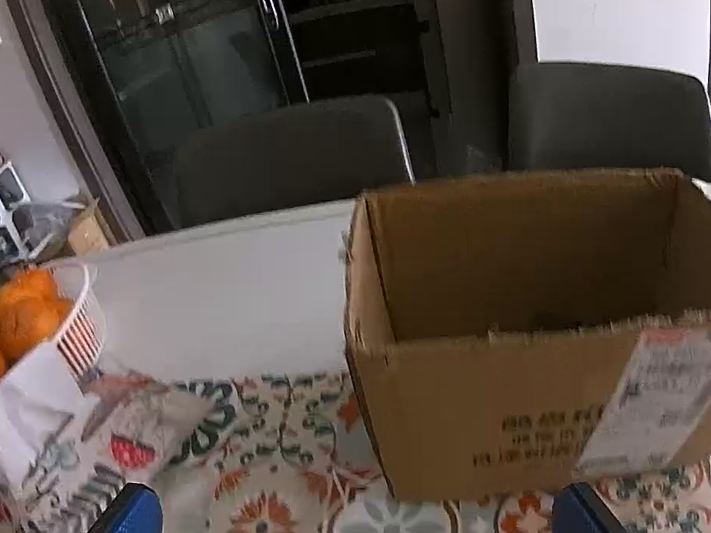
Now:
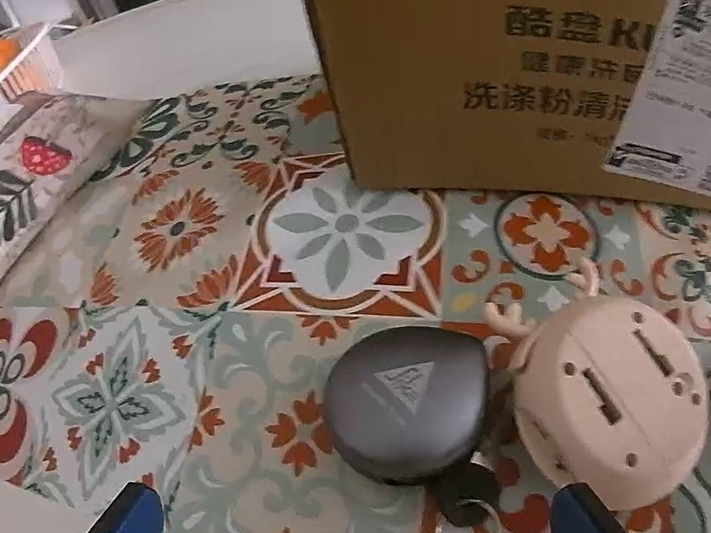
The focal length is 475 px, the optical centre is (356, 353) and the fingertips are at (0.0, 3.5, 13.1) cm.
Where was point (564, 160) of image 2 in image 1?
[542, 474]
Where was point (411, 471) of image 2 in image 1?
out of view
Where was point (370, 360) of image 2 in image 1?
out of view
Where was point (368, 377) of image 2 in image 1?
out of view
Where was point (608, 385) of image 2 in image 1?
out of view
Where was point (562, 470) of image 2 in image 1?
out of view
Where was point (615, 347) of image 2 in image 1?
out of view
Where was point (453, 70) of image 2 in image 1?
[464, 449]
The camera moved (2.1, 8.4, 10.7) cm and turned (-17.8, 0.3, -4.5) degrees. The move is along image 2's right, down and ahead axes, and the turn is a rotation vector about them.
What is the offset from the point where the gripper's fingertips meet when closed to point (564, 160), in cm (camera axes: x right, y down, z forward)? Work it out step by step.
Match in image 1: (542, 474)
Lens distortion: too large to triangulate
Depth: about 18.3 cm
Right of the camera: about 9.2 cm
Down from the camera: about -8.5 cm
From the fingertips = (right, down, depth) - fingertips = (9.2, -8.5, 18.3) - (0.0, 3.5, 13.1) = (9.2, -12.0, 5.2) cm
Would closing now pinch that exact spot? no
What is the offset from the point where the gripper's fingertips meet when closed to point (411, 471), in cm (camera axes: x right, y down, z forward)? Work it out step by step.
Match in image 1: out of view, so can't triangulate
Depth: about 14.2 cm
Right of the camera = (x - centre x) * depth / focal length = (411 - 356) * 14.2 / 475 = 1.6 cm
Down from the camera = (y - centre y) * depth / focal length = (471 - 353) * 14.2 / 475 = 3.5 cm
From the fingertips = (right, down, depth) - fingertips = (1.6, 3.5, 14.2) - (0.0, 3.5, 13.1) = (1.6, 0.0, 1.1) cm
Would closing now pinch that exact spot? maybe
